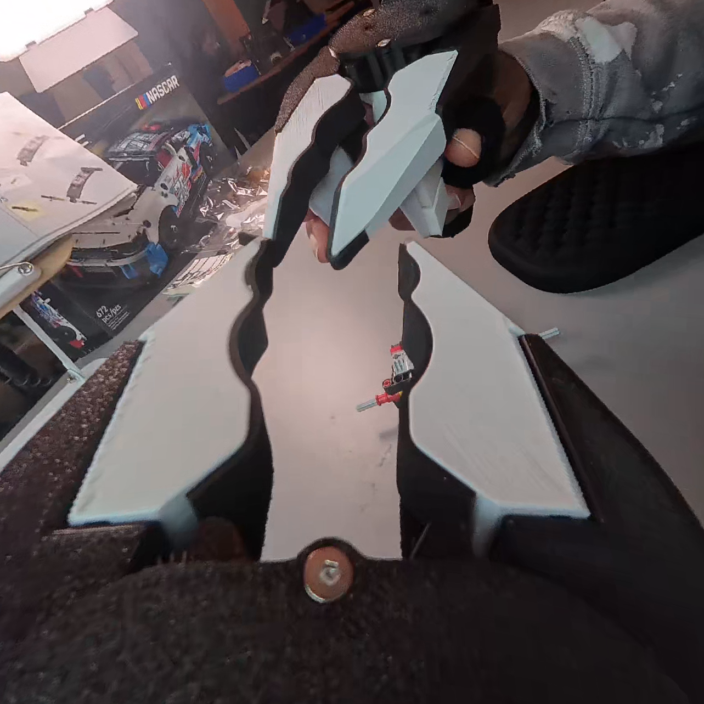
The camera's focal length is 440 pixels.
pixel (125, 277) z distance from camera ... 0.657 m
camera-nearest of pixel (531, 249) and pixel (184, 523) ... Pixel (184, 523)
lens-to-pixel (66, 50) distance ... 0.616 m
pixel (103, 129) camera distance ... 0.605 m
